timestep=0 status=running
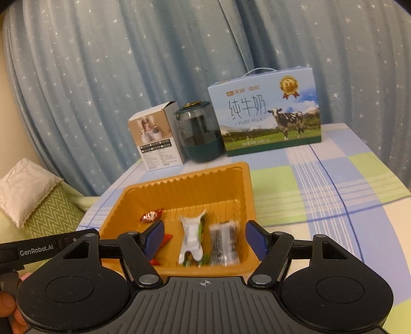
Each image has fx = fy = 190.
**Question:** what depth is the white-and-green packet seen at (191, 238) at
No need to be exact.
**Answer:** The white-and-green packet seen at (191, 238) sits about 0.29 m away.

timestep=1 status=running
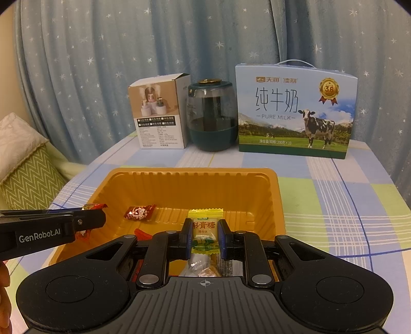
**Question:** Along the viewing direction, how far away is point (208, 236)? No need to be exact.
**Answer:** Roughly 0.14 m from the viewpoint.

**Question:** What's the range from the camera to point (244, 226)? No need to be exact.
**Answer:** Looks like 0.27 m.

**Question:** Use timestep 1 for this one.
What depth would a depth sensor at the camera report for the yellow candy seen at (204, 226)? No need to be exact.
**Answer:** Around 0.15 m.

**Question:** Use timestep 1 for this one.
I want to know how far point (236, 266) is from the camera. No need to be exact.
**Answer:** 0.20 m.

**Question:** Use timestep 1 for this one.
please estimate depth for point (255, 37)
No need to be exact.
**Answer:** It's roughly 0.41 m from the lens.

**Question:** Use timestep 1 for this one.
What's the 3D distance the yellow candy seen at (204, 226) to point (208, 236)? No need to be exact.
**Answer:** Roughly 0.01 m.

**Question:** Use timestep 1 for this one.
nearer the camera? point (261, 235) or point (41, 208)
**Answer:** Pretty sure it's point (261, 235).

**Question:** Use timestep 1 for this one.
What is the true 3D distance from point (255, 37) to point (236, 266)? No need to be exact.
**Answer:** Best guess: 0.53 m.

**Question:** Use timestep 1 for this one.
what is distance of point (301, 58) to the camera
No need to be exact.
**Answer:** About 0.47 m from the camera.

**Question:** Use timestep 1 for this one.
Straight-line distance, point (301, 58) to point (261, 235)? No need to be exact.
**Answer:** ~0.56 m

